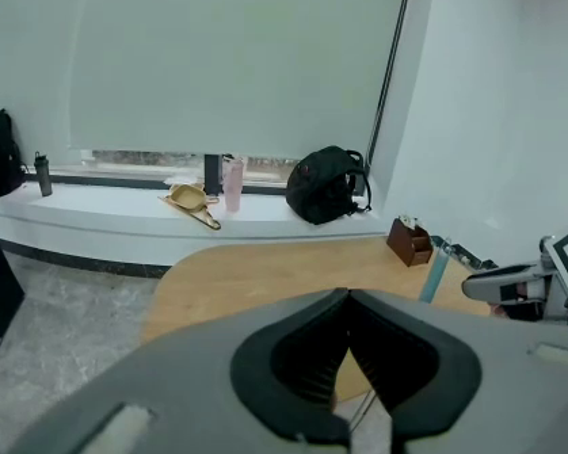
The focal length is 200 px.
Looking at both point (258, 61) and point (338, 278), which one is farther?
point (258, 61)

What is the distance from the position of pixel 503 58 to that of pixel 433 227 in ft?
4.386

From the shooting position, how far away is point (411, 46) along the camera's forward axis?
2.148ft

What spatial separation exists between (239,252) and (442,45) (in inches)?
52.25

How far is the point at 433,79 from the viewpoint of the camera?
66.6 centimetres

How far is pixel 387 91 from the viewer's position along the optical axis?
2.930 ft

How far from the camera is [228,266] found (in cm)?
60.6

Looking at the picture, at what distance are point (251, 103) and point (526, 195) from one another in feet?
6.184

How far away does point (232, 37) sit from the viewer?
0.717 metres

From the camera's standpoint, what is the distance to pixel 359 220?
3.450 ft

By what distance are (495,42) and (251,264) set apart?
6.029 ft

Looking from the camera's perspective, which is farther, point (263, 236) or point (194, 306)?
point (263, 236)

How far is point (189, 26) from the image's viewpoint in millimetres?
669

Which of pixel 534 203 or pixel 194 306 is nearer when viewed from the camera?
pixel 194 306

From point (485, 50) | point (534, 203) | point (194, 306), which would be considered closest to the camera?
point (194, 306)

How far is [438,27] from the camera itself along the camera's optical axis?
1.694ft

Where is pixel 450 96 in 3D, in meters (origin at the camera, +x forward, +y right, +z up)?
(0.712, 0.864, 0.696)

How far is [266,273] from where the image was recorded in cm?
59.5

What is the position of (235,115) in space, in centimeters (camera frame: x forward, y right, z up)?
(91.5, -25.6, 51.6)

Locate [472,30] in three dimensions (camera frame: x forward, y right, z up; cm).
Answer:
(48.8, 97.5, 109.6)

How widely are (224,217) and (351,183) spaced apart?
718 mm

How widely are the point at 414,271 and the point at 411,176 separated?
0.612m

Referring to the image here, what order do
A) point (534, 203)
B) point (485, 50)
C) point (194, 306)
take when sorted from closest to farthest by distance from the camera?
point (194, 306)
point (485, 50)
point (534, 203)
